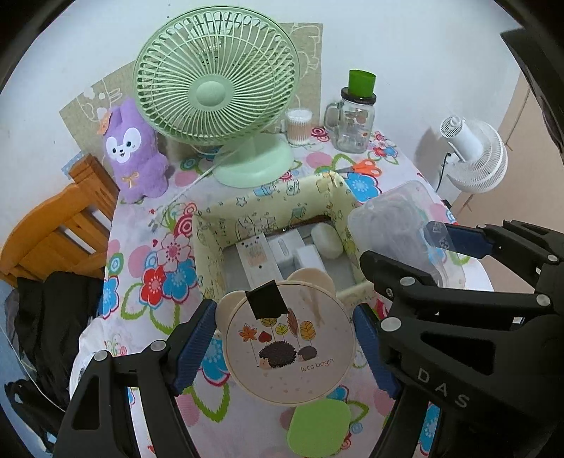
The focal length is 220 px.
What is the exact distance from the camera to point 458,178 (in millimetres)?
532

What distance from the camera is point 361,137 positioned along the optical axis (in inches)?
15.30

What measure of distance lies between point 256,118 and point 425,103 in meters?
0.636

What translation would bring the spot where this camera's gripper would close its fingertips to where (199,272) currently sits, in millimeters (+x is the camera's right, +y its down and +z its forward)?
(-87, -8, 79)

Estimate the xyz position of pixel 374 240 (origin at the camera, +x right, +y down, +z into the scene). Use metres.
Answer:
(0.053, -0.003, 0.118)

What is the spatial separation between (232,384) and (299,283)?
0.213 meters

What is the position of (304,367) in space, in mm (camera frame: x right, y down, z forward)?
(11, 64, 101)

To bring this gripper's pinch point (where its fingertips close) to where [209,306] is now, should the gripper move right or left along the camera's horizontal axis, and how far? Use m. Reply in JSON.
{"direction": "left", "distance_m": 0.038}

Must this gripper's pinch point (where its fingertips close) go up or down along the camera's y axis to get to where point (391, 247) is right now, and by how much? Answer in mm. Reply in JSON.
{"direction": "up", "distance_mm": 34}

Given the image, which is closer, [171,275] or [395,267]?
[395,267]

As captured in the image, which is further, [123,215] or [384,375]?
[123,215]

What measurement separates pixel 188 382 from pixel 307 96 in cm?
54.8

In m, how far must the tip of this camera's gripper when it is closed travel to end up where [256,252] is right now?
0.167

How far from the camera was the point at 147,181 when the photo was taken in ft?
1.181

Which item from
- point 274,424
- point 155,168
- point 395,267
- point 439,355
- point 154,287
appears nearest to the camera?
point 439,355

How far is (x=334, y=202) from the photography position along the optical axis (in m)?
0.287

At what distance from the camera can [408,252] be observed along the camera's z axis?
0.114 metres

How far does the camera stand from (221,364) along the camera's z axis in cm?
24.7

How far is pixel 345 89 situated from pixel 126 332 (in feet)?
1.949

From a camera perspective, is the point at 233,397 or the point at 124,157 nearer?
the point at 233,397

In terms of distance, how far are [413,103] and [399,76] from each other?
4.91 inches

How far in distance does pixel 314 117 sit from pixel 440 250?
0.493 metres

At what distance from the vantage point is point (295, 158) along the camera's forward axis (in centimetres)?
42.9

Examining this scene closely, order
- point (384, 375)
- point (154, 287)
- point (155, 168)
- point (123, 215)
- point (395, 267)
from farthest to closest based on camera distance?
point (123, 215), point (155, 168), point (154, 287), point (395, 267), point (384, 375)

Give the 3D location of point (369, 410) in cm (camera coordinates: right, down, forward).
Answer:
(11.1, 21.4, 20.4)

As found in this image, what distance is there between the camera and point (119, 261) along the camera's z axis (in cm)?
32.8

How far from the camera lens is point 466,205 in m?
0.984
